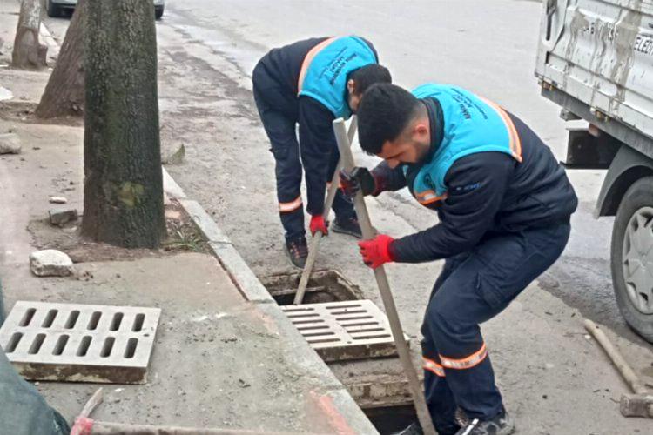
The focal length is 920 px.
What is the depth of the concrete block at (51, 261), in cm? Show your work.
Edge pixels: (29, 264), (73, 264)
Physical size ≈ 22.4 cm
Size in the image = 73 − 29 = 44 px
Distance from the camera = focal length × physical size / size in the image = 920 × 22.4 / 44 = 468.4 cm
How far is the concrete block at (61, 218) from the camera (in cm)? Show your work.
Edge pixels: (48, 217), (78, 216)
Physical size ≈ 17.5 cm
Size in the image = √((78 − 48)² + (217 − 216)²) = 30 px
Distance from the camera = focal length × physical size / size in the image = 920 × 17.5 / 30 = 536.7 cm
